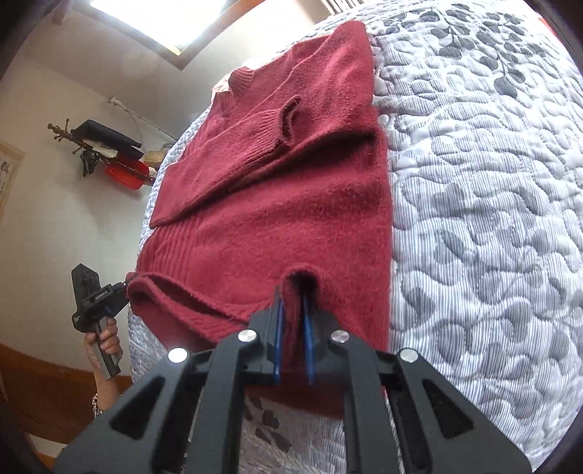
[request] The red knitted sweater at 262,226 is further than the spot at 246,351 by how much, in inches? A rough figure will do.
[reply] 5 inches
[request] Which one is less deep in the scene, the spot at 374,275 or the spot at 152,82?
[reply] the spot at 374,275
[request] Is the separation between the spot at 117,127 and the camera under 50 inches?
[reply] no
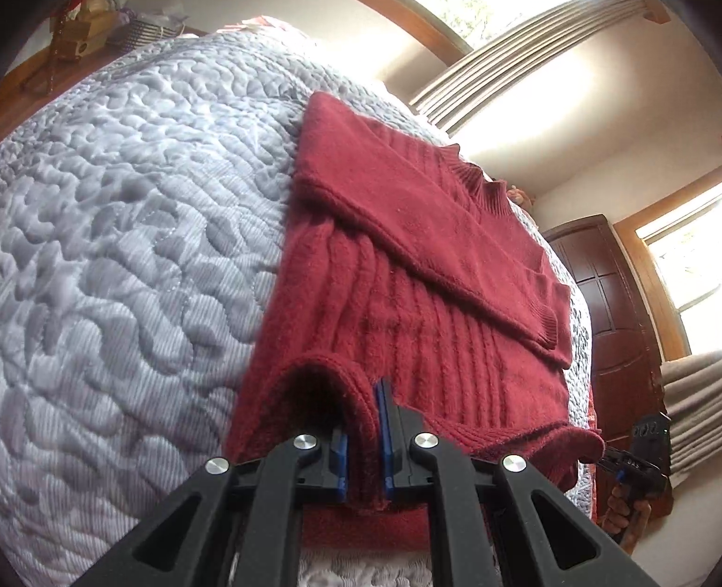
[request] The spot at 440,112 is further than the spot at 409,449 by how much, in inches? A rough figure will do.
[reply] 53 inches
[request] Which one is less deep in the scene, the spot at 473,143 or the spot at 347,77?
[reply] the spot at 347,77
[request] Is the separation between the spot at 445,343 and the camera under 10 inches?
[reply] yes
